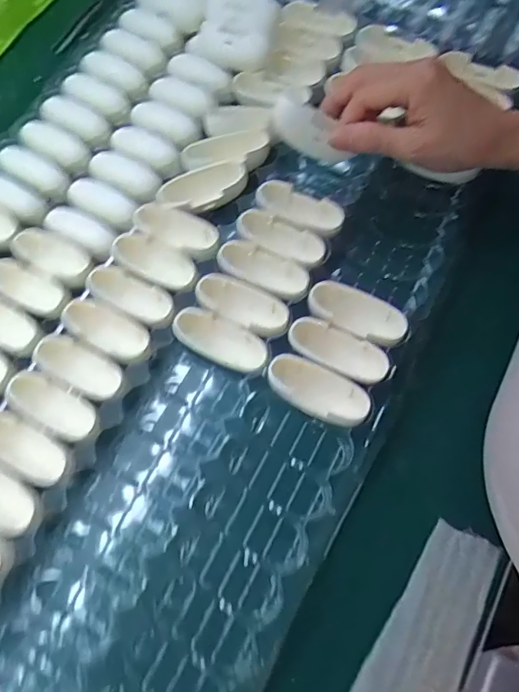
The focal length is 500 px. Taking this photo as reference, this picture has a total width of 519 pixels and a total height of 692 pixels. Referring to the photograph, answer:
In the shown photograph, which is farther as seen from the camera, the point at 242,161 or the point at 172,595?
the point at 242,161

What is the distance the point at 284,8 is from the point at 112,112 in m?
0.19

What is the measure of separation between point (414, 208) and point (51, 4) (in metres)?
0.45

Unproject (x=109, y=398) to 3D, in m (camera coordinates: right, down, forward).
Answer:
(-0.100, 0.034, 0.333)

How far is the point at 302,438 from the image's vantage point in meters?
0.34

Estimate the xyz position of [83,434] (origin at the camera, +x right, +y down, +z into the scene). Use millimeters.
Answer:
(-114, 57, 326)

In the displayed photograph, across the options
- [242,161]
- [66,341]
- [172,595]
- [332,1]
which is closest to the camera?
[172,595]

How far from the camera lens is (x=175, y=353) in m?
0.35

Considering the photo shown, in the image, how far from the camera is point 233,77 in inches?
16.78

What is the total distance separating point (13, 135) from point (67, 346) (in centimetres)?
21.3

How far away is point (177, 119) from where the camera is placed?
16.59 inches

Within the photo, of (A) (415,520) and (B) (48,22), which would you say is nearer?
(A) (415,520)

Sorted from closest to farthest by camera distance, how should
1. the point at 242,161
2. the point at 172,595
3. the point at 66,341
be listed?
1. the point at 172,595
2. the point at 66,341
3. the point at 242,161

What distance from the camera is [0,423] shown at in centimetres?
33.4

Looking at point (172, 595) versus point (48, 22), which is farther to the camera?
point (48, 22)

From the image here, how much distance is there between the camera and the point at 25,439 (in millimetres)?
332

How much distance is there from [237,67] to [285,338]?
254 mm

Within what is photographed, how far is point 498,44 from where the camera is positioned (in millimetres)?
459

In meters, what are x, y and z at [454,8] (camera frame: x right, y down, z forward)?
(0.193, -0.333, 0.476)

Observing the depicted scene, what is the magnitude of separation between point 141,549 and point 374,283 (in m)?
0.25

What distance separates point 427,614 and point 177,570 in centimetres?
15.5

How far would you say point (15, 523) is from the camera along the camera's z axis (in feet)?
1.02

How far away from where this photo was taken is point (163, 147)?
0.41 m
